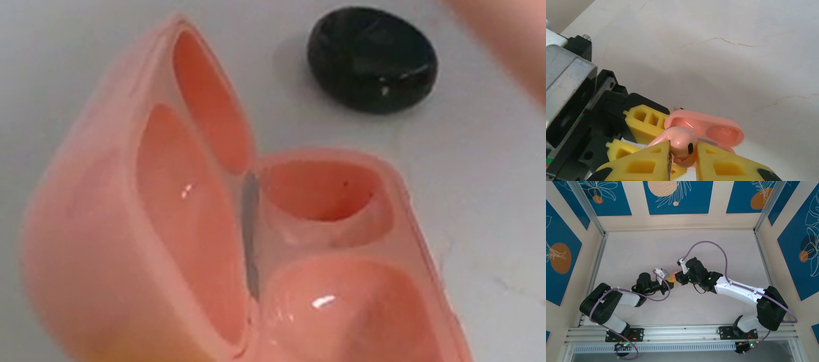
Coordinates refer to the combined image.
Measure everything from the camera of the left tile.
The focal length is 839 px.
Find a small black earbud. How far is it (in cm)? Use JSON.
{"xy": [372, 56], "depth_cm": 30.3}
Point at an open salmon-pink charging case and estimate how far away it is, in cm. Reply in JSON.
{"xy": [294, 322], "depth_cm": 7.6}
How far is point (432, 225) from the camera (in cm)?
26.9
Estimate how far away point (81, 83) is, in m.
0.278
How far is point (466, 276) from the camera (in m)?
0.257
